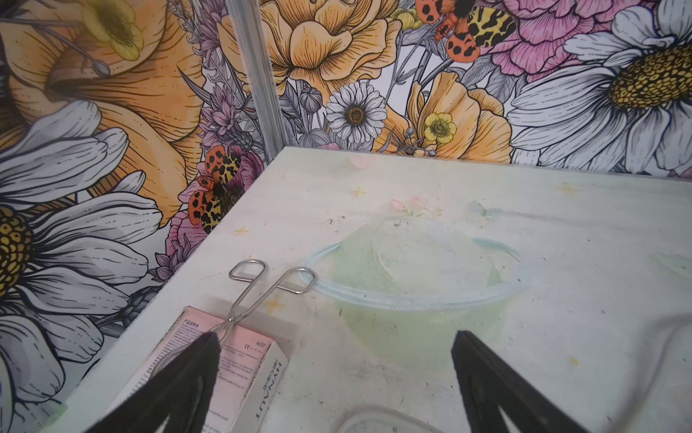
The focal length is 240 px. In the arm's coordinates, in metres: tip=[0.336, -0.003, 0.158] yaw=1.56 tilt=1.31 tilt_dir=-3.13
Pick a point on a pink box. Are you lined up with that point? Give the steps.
Pink box: pixel (240, 359)
Going straight down, the gripper lands at: (356, 426)
Offset right in the picture: about -0.091 m
Offset up in the picture: about 0.035 m
Picture right, in the arm's axes = (cos(yaw), sin(yaw)) = (cos(1.56), sin(1.56)) = (0.011, 1.000)
Picture up, in the arm's axes = (-sin(yaw), cos(yaw)) = (-1.000, 0.011)
Move = offset right * picture right + offset up * picture up = -0.091 * (0.011, 1.000) + 0.035 * (-1.000, 0.011) = (-0.036, -0.091) m
Goal = tip + move = (0.336, -0.003) + (-0.036, -0.091) = (0.300, -0.094) m
Distance to move = sqrt((-0.036)^2 + (-0.091)^2) = 0.098 m
Lined up (within 0.02 m)? 0.098 >= 0.02, so no
